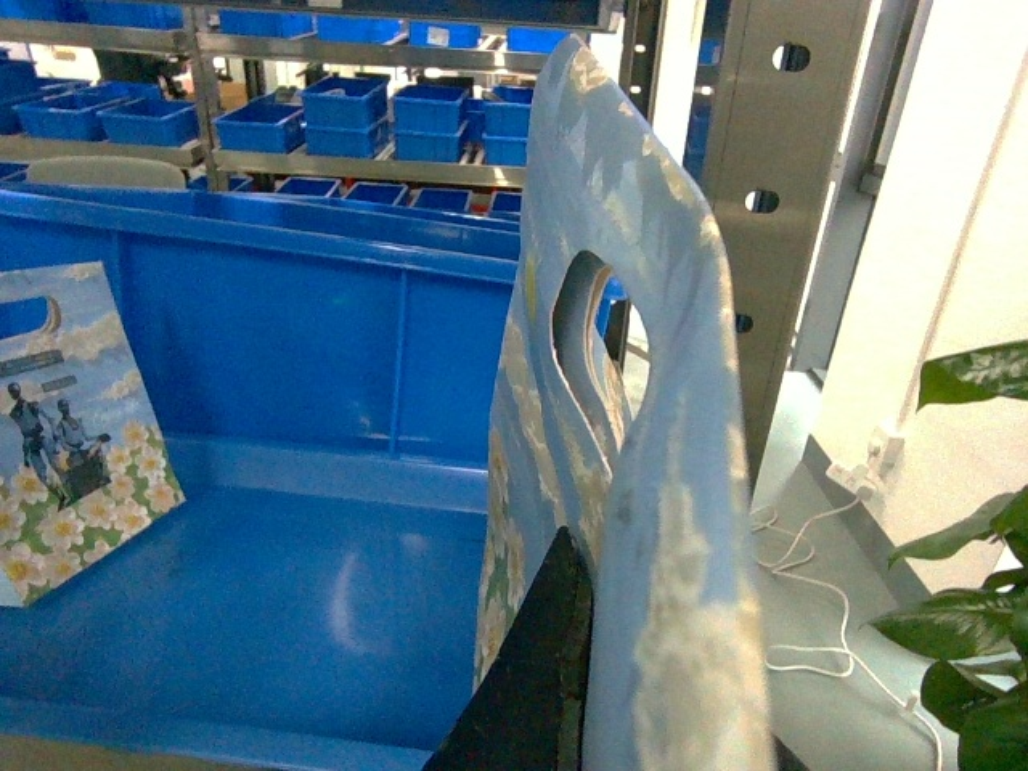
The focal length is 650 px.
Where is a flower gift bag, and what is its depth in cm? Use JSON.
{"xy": [87, 477], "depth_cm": 37.0}
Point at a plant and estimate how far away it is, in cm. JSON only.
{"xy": [972, 630], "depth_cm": 91.6}
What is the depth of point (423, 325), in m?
0.444
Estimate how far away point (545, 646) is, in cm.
7.1
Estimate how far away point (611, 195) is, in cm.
7.9
